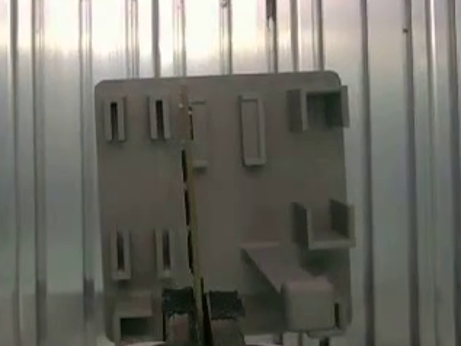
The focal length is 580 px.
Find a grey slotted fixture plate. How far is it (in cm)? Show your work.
Location: (275, 217)
Edges: (101, 212), (346, 202)
Apparent size = √((346 - 101)² + (212 - 202)²) = 245 px
Actual size ≈ 20.4 cm
Distance = focal length × actual size / apparent size = 580 × 20.4 / 245 = 48.3 cm
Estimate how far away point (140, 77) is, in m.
0.481
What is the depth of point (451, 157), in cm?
49.5
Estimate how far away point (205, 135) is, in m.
0.470
